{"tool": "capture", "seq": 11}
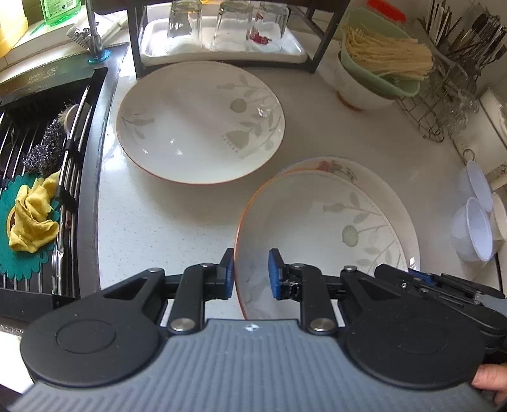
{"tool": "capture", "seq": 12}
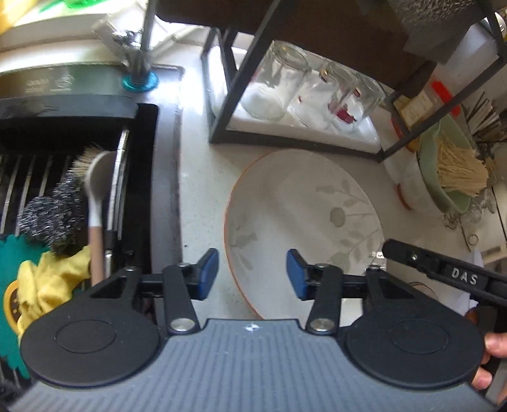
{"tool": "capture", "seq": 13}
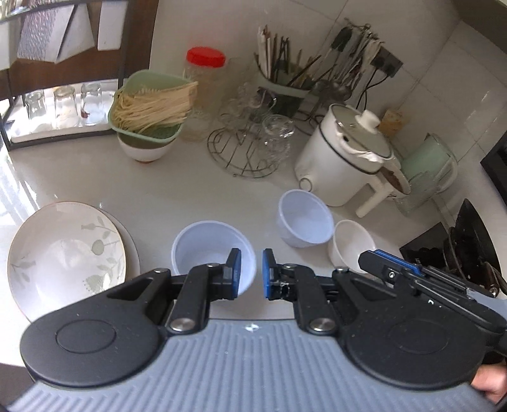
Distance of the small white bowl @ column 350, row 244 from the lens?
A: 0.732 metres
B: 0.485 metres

B: 0.485 metres

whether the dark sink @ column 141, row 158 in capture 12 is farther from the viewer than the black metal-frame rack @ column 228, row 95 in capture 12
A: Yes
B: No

A: Yes

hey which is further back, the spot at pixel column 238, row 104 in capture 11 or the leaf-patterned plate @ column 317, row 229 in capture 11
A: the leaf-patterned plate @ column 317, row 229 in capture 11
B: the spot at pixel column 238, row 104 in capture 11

B: the spot at pixel column 238, row 104 in capture 11

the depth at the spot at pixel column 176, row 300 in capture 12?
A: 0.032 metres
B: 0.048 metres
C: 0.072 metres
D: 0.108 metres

C: 0.072 metres

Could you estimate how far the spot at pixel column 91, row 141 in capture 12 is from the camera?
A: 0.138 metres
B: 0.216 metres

B: 0.216 metres

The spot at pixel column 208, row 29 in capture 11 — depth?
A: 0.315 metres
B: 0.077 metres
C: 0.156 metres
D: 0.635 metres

A: 0.315 metres

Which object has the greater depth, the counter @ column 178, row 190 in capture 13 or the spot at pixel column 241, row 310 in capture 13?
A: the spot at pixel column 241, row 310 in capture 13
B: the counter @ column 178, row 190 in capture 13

B: the counter @ column 178, row 190 in capture 13

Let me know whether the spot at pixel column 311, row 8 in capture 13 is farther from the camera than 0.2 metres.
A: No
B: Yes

B: Yes

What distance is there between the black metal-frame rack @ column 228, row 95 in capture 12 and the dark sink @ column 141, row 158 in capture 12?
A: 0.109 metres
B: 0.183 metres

A: 0.109 metres

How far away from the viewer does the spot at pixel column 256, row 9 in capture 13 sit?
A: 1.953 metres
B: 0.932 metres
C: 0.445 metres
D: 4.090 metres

C: 0.445 metres

